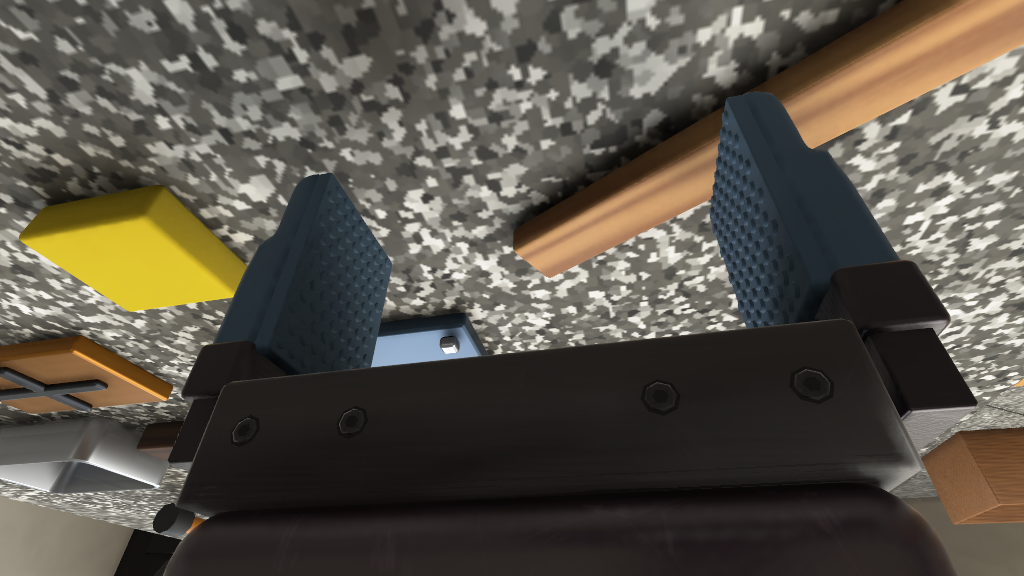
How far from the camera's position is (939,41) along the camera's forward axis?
10.8cm

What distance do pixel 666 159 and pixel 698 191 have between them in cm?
1.6

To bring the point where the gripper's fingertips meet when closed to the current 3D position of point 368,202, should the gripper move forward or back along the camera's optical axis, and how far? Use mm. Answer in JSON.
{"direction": "forward", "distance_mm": 35}

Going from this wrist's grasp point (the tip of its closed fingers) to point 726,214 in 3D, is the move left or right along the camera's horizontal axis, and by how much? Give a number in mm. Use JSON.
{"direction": "right", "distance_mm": 46}

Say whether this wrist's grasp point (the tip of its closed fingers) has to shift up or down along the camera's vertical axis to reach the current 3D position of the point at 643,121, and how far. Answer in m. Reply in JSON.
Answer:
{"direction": "up", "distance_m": 0.023}

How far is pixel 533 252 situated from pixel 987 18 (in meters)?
0.123

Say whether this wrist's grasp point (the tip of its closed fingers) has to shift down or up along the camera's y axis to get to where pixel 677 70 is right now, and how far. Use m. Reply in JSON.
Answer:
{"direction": "up", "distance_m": 0.032}

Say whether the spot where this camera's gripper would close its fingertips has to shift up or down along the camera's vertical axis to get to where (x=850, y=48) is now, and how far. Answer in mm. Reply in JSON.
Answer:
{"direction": "up", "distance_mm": 32}

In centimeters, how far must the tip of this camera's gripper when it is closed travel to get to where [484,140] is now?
2.7

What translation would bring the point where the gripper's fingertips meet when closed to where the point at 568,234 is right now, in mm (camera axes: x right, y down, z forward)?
(14, 7, 31)

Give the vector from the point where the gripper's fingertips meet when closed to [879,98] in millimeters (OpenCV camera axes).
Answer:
(87, -22, -10)

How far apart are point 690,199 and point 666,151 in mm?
18

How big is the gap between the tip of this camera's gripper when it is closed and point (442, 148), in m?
0.035

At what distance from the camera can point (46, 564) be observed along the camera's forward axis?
258.8cm

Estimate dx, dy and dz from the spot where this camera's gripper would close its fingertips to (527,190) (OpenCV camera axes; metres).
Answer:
(0.001, -0.007, 0.030)

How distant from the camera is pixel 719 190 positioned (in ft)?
0.387

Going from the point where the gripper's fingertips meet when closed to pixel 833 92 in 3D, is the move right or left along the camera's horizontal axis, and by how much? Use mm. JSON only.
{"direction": "right", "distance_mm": 75}

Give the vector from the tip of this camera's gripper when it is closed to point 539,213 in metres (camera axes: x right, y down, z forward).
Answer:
(0.005, -0.001, 0.038)

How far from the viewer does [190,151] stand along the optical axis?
0.148 metres

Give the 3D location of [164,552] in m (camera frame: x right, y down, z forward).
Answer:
(-2.091, 1.591, 2.889)
